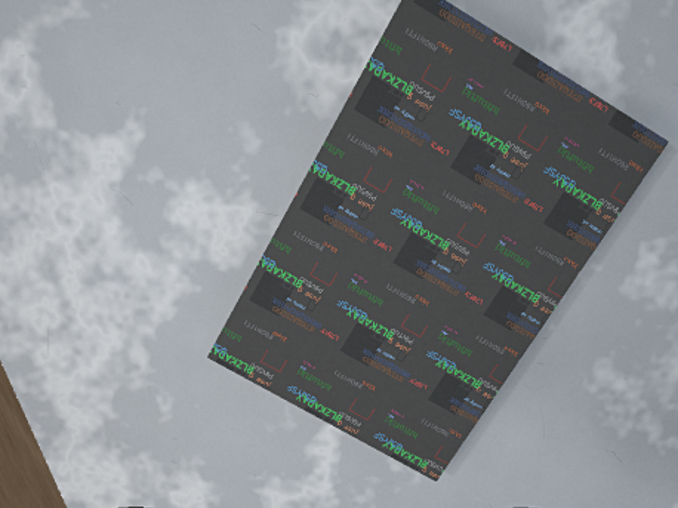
<question>Depth reading at the book at pixel (433, 234)? Measure in centimeters.</question>
<answer>29.3 centimeters.</answer>
<question>Depth estimate for the surface at (467, 449), please. Measure in centimeters.</question>
<answer>32.9 centimeters.</answer>
<question>camera to the surface at (274, 27) distance pls
Measure in centimeters.</question>
<answer>30.0 centimeters.</answer>
<question>The book at pixel (433, 234) is how far from the surface at (274, 27)? Measure in centimeters.</question>
<answer>14.3 centimeters.</answer>
<question>Please compute the straight-line distance between the surface at (467, 449) and the surface at (120, 95). Measure in centimeters.</question>
<answer>29.7 centimeters.</answer>
<question>What's the camera's distance to the surface at (606, 242)? Measure in centimeters.</question>
<answer>30.7 centimeters.</answer>
